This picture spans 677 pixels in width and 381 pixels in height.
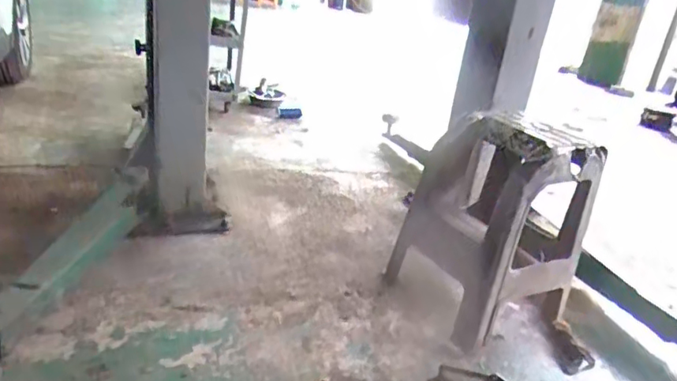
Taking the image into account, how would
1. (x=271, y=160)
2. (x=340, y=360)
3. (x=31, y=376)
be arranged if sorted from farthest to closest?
(x=271, y=160) → (x=340, y=360) → (x=31, y=376)

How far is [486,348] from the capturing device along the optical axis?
1560 millimetres

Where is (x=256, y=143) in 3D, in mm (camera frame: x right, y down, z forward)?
(-416, -237, 2778)

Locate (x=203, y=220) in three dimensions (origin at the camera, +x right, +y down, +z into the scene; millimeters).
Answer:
(-493, 108, 2003)

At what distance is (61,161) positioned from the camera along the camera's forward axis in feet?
7.45

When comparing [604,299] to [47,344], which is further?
[604,299]

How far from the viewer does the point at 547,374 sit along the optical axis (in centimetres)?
150.8

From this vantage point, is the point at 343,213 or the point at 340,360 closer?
the point at 340,360

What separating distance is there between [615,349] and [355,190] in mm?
1328

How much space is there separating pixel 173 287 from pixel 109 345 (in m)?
0.24

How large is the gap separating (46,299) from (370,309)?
0.87 m

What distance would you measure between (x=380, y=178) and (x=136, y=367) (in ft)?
5.32

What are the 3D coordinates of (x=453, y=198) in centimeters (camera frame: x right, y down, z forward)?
(38.2, 2.8, 183.1)

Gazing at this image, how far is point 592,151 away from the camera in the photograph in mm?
1525

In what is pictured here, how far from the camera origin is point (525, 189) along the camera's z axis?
1.41 m

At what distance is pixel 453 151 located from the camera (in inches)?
67.74

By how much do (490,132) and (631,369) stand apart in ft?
2.54

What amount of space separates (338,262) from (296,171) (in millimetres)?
730

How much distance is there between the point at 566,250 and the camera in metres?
1.64

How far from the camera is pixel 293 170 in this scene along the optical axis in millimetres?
2517

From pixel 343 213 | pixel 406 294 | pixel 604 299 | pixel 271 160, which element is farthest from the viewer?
pixel 271 160

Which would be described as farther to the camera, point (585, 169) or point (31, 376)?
point (585, 169)

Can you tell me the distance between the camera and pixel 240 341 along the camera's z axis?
143.5 centimetres
